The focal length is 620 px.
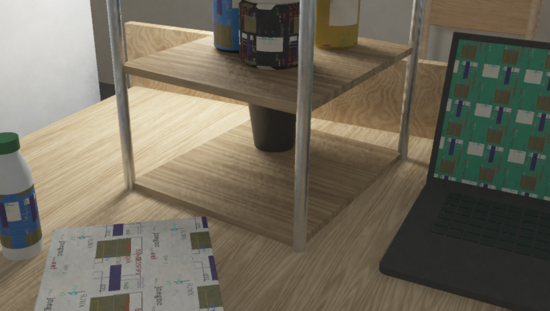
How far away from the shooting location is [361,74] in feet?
2.46

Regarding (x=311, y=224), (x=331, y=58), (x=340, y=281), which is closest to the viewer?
(x=340, y=281)

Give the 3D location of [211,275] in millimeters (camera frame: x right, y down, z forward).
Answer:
(-58, 110, 567)

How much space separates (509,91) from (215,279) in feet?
1.53

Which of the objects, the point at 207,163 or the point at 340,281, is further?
the point at 207,163

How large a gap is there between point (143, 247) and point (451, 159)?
43.8cm

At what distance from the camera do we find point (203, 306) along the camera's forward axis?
527 mm

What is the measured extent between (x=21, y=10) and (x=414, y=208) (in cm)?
76.4

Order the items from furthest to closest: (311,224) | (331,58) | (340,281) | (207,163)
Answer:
1. (207,163)
2. (331,58)
3. (311,224)
4. (340,281)

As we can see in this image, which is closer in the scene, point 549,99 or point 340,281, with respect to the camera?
point 340,281

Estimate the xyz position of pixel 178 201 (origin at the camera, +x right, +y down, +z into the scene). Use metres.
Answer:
(-0.125, 0.060, 0.803)

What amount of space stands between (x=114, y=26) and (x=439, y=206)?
46.0 cm

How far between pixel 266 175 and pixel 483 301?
1.135 feet

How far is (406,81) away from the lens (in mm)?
893

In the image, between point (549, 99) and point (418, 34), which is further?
point (418, 34)

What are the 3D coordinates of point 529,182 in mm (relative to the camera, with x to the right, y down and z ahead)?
(326, 34, 795)

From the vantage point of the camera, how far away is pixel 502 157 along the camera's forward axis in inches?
31.70

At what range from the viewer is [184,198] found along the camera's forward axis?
31.55 inches

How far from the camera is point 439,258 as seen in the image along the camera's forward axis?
682 mm

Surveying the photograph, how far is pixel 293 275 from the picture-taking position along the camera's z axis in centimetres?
66.9

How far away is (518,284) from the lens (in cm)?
64.0

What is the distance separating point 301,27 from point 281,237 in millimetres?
252

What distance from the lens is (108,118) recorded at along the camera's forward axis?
1080 mm
